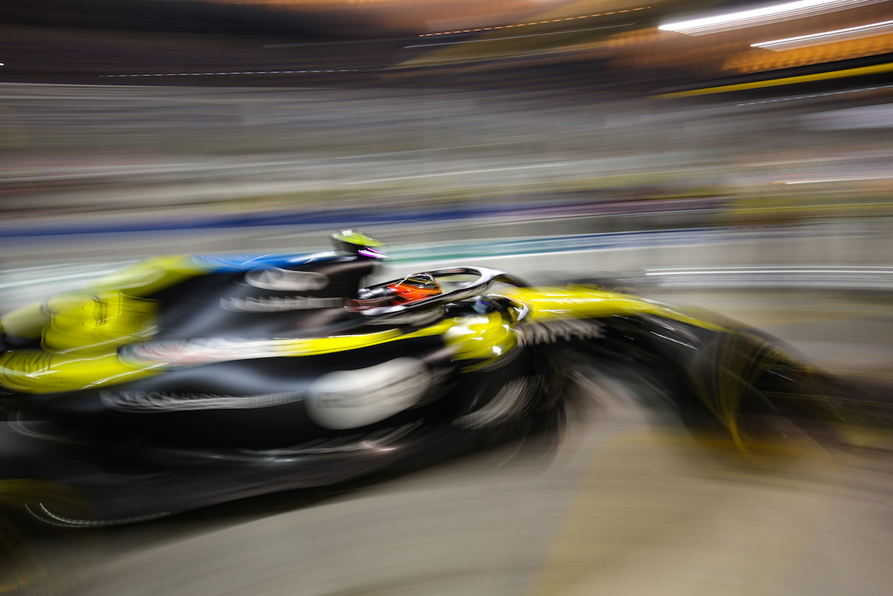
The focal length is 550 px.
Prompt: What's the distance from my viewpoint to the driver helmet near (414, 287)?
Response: 3.13 m

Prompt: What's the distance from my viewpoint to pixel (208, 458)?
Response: 2.11 m

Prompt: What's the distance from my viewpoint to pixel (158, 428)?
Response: 2.05 m

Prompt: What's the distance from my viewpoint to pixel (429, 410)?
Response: 2.35 m

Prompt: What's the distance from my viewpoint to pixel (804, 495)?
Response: 2.45 m

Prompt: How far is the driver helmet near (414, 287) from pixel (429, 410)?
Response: 0.95 m

